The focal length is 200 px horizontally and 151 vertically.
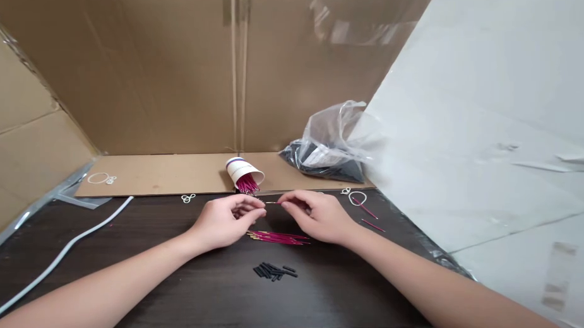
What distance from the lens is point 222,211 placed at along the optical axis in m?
0.28

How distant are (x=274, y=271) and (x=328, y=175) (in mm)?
315

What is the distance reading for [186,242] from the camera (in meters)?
0.24

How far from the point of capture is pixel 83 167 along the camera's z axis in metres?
0.42

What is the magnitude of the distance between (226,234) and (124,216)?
250mm

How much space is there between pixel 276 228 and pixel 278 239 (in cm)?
3.4

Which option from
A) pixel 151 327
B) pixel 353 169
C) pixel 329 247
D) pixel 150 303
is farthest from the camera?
pixel 353 169

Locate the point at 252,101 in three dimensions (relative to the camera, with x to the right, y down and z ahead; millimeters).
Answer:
(-95, -188, 491)

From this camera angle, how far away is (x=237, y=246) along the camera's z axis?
1.042 ft

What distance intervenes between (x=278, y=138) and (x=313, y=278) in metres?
0.45

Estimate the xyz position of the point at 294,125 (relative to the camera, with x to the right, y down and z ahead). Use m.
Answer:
(0.000, -0.132, 0.586)

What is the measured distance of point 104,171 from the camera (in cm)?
42.1

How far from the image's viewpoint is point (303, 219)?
326 mm

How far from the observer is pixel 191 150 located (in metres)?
0.54

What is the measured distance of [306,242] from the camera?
0.36 m

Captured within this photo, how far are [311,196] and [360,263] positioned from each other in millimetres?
174

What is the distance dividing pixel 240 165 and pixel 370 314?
39.4 centimetres

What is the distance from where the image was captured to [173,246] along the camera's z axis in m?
0.23

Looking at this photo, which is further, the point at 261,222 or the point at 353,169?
the point at 353,169

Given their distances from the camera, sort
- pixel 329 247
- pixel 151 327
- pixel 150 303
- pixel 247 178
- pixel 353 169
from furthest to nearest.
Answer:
pixel 353 169 > pixel 247 178 > pixel 329 247 > pixel 150 303 > pixel 151 327

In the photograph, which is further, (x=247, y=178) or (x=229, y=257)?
(x=247, y=178)

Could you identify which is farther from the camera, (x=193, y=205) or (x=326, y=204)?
(x=193, y=205)

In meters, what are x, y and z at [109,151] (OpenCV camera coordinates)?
(-0.501, -0.055, 0.472)
